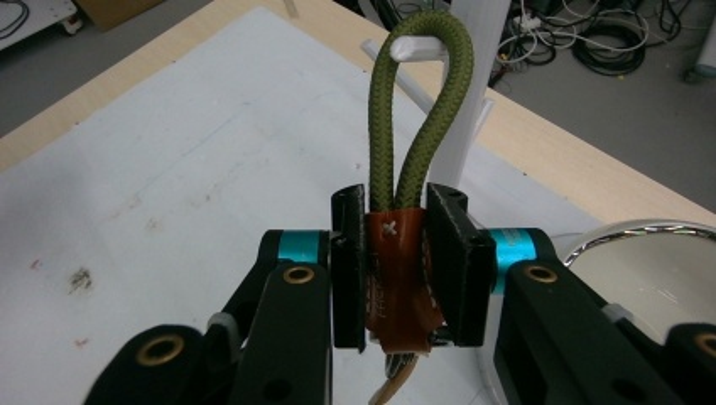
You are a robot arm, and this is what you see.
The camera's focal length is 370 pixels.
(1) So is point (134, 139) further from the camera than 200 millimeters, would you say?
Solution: yes
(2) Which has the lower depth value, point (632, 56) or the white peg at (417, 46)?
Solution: I'd say the white peg at (417, 46).
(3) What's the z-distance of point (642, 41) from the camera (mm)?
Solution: Somewhere near 1198 millimeters.
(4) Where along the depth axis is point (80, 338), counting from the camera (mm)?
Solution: I'd estimate 295 millimeters.
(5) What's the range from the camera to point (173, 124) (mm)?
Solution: 392 millimeters, roughly.
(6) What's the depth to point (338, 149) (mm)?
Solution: Roughly 355 millimeters from the viewpoint.
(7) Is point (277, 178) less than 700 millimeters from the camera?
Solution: yes
